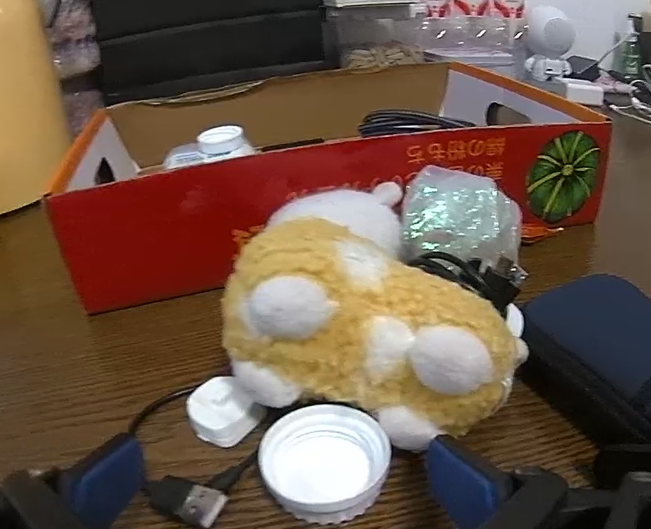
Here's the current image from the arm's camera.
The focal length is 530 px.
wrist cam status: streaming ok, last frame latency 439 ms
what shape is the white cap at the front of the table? Round, with a ridged edge
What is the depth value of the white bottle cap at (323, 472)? Depth: 14.8 cm.
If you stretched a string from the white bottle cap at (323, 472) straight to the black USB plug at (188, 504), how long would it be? Approximately 4.2 cm.
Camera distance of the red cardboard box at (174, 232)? The red cardboard box at (174, 232) sits about 24.8 cm away.
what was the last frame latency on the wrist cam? The last frame latency was 439 ms.
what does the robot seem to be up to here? Probably picking up items from a cluttered table
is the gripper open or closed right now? Open
